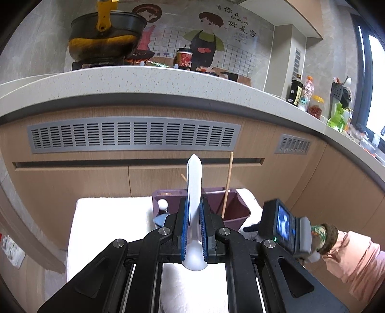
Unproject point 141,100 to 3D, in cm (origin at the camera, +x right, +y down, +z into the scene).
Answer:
(-10.6, -13.0, 27.5)

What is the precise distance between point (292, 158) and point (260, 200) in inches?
9.68

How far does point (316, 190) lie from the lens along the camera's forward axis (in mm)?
577

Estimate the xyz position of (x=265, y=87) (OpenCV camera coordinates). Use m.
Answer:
(0.551, -0.573, 0.916)

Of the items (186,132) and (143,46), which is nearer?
(186,132)

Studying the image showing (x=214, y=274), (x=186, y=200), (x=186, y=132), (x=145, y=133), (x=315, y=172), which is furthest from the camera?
(x=315, y=172)

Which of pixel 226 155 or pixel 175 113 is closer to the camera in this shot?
pixel 175 113

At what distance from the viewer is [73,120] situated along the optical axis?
0.780 feet

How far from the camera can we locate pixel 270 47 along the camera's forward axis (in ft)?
2.47

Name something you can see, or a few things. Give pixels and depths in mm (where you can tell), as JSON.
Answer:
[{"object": "wooden chopstick", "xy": [227, 183], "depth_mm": 319}, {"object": "pink sleeve", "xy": [356, 260]}, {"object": "white plastic spoon", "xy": [194, 183], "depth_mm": 116}, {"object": "stone countertop", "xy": [144, 79], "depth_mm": 233}, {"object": "purple utensil holder", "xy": [234, 212], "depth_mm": 315}, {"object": "grey vent", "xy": [135, 134], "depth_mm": 308}]

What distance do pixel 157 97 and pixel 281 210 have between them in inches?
12.74

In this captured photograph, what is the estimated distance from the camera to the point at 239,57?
0.77m

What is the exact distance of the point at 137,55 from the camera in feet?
2.01

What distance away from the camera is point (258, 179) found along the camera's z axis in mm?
532

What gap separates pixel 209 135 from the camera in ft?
1.20

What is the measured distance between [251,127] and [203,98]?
0.605 ft

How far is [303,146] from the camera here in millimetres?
537

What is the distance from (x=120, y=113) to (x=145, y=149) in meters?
0.10
